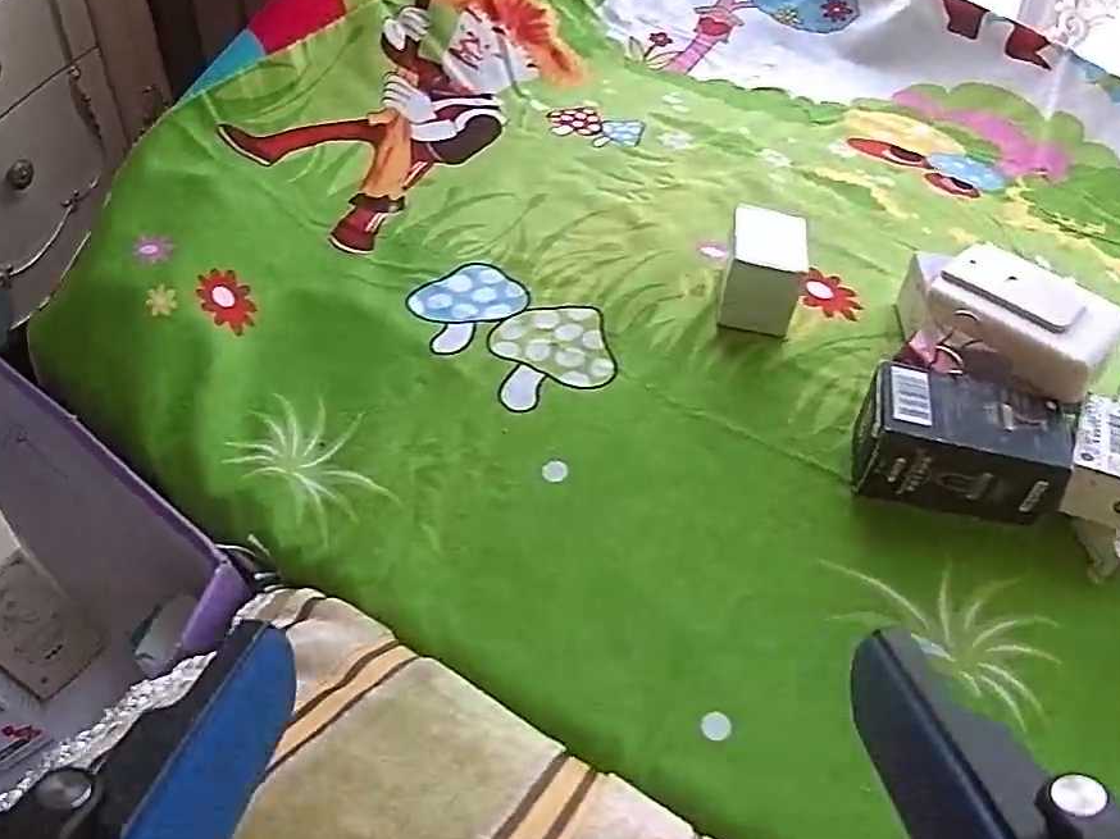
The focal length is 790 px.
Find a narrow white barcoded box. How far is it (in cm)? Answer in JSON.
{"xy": [772, 252], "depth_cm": 32.9}
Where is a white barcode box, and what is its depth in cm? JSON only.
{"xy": [1107, 478], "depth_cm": 25.4}
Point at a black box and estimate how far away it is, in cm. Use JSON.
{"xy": [936, 438], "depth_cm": 26.5}
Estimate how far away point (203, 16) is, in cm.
63.9
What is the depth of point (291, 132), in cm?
40.6
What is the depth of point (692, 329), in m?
0.351
